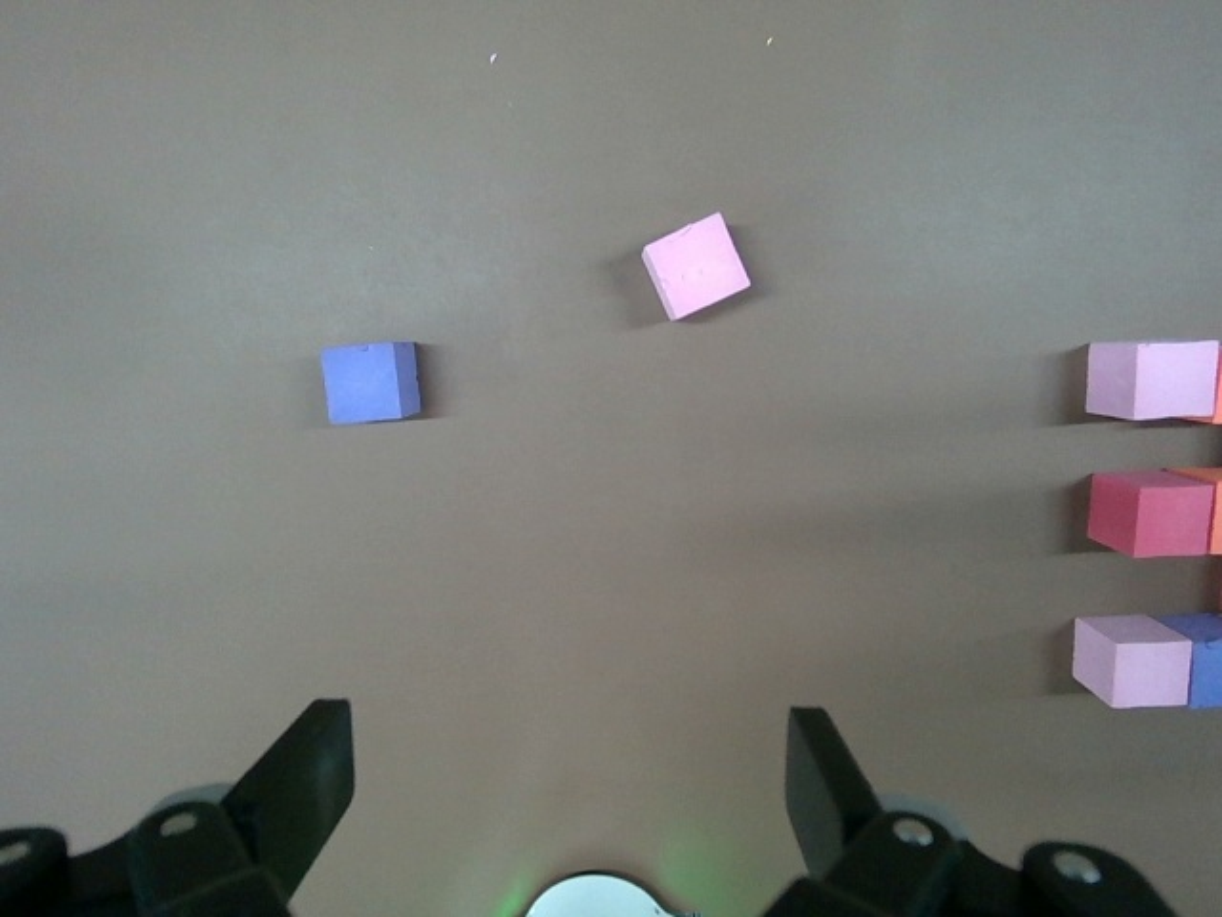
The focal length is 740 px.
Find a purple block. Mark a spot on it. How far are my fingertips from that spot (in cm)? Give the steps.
Where the fingertips would meet: pixel (570, 746), depth ≈ 16.4 cm
Purple block: pixel (1138, 381), depth ≈ 57.1 cm
Forward = object depth - fingertip depth = 57.1 - 16.4 = 40.7 cm
Right of the fingertips ≈ 41.7 cm
Down from the fingertips ≈ -12.9 cm
Distance = √(forward² + right² + down²) = √(40.7² + 41.7² + (-12.9)²) = 59.7 cm
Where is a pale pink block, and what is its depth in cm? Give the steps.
Pixel: (1131, 658)
Opposite edges: (1133, 616), (1133, 705)
Size in pixels = 705 - 616 = 89 px
True size ≈ 7.9 cm
Distance = focal length · true size / size in pixels = 740 · 7.9 / 89 = 65.7 cm
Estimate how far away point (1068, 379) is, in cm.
63.3
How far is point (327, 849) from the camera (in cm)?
72.1
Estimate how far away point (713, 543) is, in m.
0.660
